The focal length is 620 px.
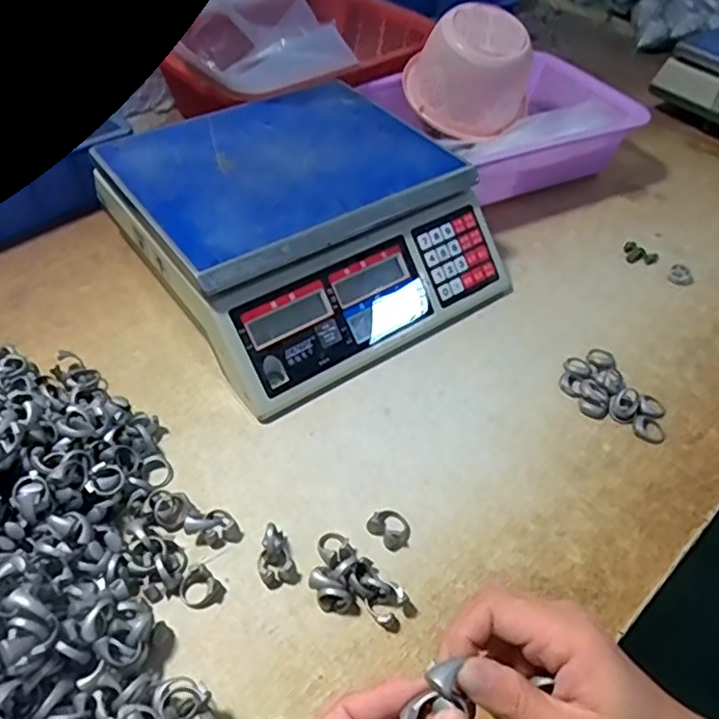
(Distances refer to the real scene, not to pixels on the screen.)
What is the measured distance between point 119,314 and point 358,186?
0.801ft

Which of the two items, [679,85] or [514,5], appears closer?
[679,85]

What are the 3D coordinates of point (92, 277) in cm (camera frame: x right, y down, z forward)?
(-25.7, -7.9, 59.9)

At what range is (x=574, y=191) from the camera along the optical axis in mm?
767

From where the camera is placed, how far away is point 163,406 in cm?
49.9

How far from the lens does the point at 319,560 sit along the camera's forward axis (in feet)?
1.345

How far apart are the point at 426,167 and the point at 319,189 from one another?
10.1 cm

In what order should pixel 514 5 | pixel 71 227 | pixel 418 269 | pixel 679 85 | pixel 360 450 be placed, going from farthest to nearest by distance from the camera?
pixel 514 5 → pixel 679 85 → pixel 71 227 → pixel 418 269 → pixel 360 450

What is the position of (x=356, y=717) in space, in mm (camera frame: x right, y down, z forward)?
(-1, 149, 259)

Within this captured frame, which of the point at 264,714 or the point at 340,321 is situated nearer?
the point at 264,714

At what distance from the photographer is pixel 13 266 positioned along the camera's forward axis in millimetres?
615

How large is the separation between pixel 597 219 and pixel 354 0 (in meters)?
0.471

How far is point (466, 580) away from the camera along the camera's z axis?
0.408 meters

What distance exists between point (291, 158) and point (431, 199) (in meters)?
0.132

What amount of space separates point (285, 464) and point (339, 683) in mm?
156

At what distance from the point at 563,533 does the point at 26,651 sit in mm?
335

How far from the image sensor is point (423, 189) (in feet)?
1.779

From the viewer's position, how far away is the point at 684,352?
563 mm

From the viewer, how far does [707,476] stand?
47.4cm

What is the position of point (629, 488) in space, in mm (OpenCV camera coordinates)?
(201, 96, 464)

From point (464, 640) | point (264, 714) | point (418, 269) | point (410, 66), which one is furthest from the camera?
point (410, 66)

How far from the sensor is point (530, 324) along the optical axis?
0.587m

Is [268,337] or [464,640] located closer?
[464,640]
